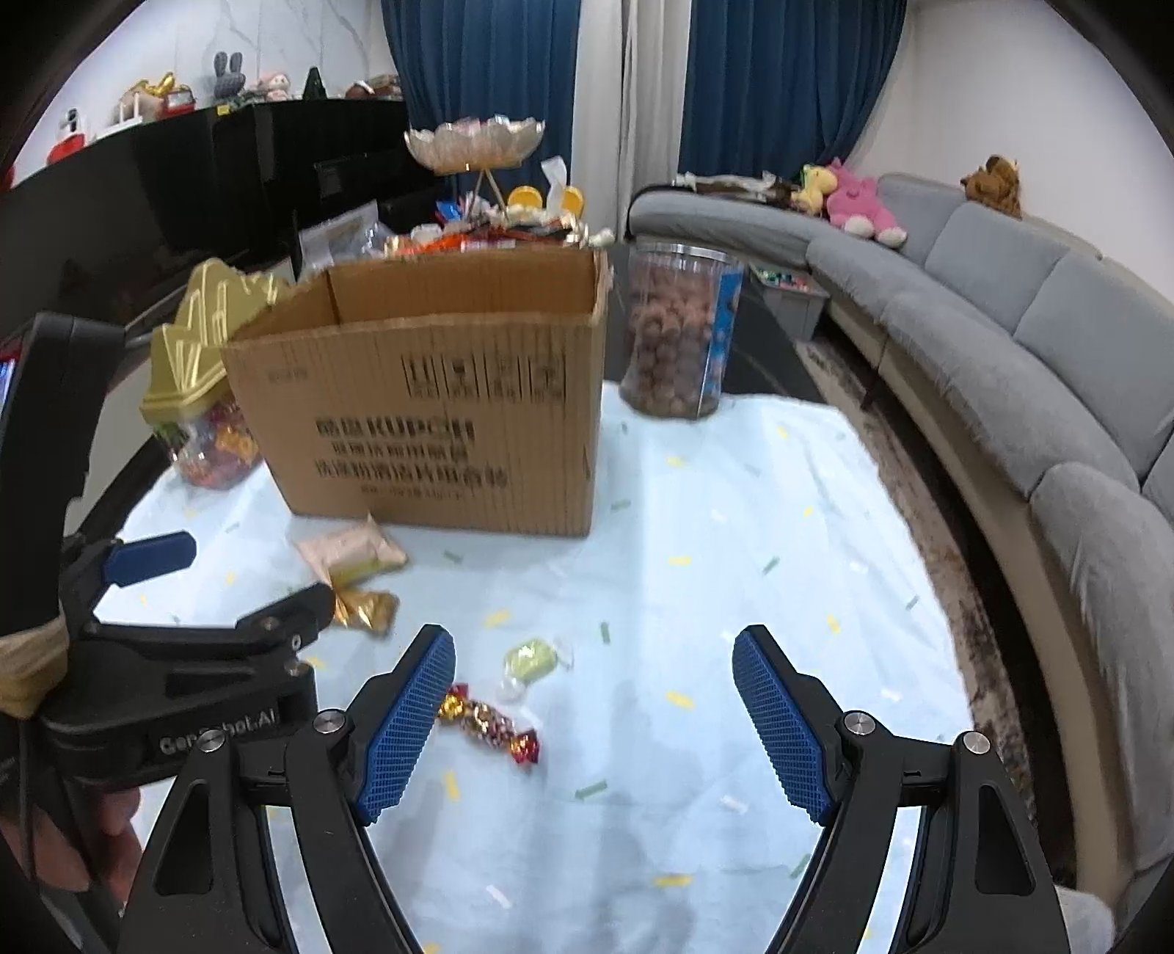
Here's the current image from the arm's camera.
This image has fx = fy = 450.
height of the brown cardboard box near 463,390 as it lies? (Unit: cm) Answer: 14.8
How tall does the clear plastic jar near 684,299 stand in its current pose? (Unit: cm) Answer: 13.7
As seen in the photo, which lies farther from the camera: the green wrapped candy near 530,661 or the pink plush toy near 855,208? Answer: pink plush toy
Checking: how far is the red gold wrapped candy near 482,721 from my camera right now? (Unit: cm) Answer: 19.1
